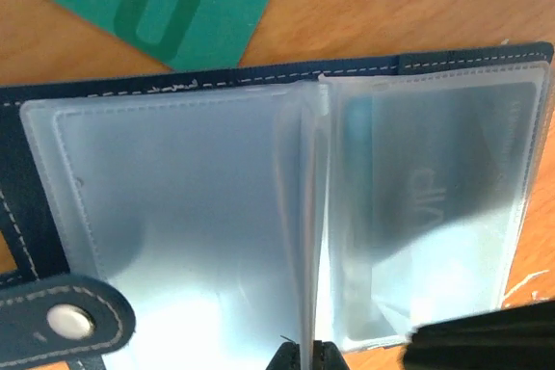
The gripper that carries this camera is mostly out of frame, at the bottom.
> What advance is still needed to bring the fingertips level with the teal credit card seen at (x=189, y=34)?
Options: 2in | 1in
1in
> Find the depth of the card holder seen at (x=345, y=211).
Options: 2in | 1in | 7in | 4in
4in
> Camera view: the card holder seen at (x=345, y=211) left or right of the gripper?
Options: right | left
right
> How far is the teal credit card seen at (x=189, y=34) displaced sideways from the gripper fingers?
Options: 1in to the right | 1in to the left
1in to the left
